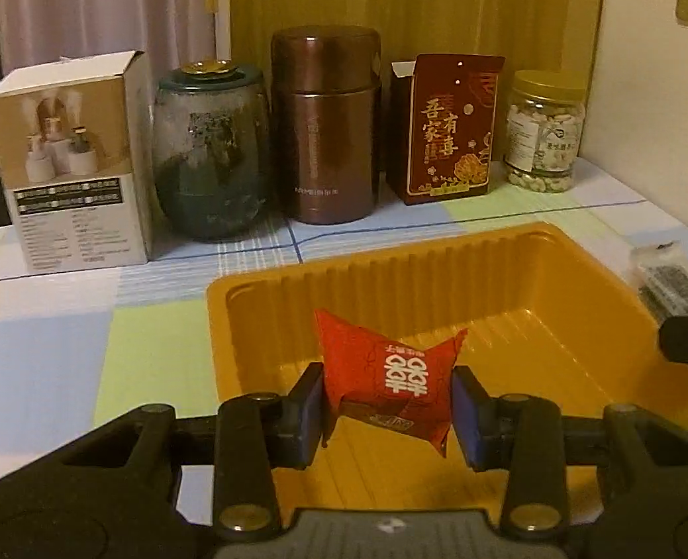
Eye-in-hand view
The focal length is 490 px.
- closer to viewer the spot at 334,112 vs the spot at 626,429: the spot at 626,429
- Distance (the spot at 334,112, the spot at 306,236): 124 millimeters
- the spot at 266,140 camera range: 467 millimeters
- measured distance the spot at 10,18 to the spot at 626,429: 1488 millimeters
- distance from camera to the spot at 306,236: 493 millimeters
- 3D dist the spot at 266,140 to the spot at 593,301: 329 millimeters
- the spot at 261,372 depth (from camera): 326 millimeters
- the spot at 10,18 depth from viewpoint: 965 millimeters
